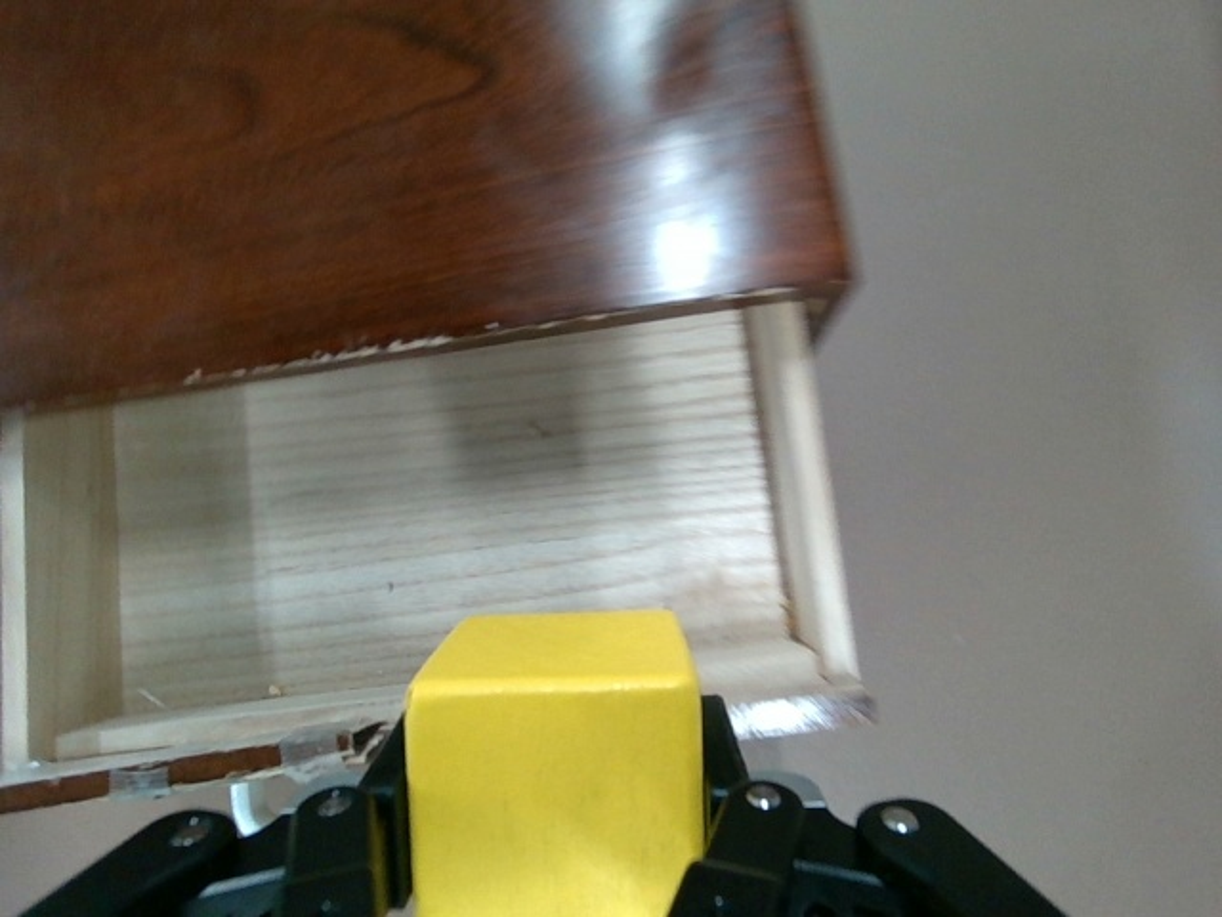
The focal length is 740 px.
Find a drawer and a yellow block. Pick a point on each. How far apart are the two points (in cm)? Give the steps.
Drawer: pixel (239, 562), depth ≈ 34.4 cm
Yellow block: pixel (558, 784), depth ≈ 12.7 cm
Difference across the image ≈ 16.6 cm
Depth difference = 34.4 - 12.7 = 21.7 cm
Straight-line distance = √(difference across the image² + depth difference²) = √(16.6² + 21.7²) = 27.3 cm
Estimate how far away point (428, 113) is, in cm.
27.6
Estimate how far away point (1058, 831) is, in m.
0.405
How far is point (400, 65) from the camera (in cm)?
28.0
